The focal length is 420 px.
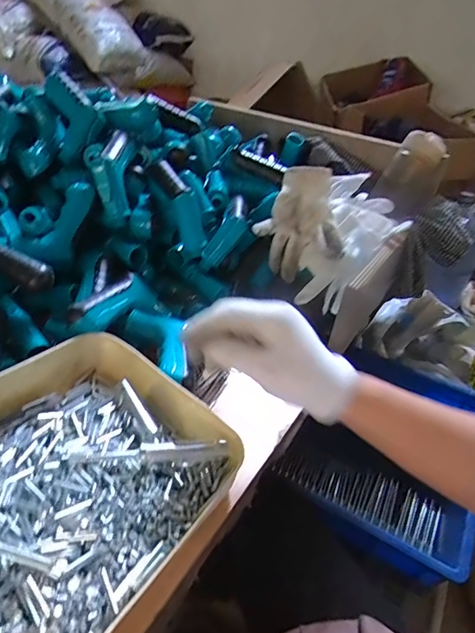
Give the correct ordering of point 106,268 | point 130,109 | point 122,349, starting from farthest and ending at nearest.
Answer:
point 130,109, point 106,268, point 122,349

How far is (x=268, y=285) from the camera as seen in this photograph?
62.8 centimetres

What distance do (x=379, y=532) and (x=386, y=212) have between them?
1.552 feet

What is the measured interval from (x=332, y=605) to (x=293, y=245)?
0.464 m

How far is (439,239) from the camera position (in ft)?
2.216

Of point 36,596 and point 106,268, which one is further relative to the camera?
point 106,268

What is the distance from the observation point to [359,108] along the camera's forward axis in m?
2.004

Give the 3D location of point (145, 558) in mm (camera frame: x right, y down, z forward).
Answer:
(-64, 169, 290)

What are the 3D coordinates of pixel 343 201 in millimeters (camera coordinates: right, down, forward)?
(172, -187, 676)

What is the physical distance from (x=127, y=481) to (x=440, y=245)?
0.592 metres

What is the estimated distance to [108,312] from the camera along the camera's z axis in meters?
0.463

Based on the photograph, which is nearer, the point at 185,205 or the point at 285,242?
the point at 185,205

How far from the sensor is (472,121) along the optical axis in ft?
5.928

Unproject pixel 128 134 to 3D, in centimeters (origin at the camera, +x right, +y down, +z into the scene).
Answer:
(-15.9, -26.5, 60.6)

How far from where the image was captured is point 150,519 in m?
0.315

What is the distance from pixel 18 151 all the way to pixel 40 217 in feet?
0.483

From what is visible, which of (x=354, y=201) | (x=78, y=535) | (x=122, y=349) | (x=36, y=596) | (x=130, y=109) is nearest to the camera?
(x=36, y=596)

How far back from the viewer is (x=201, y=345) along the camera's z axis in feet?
1.101

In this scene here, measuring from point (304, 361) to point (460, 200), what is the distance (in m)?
1.457

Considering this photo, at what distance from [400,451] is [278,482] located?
267mm

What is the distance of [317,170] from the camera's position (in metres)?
0.594

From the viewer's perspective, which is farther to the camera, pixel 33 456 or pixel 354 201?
pixel 354 201

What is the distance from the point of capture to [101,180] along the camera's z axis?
531mm
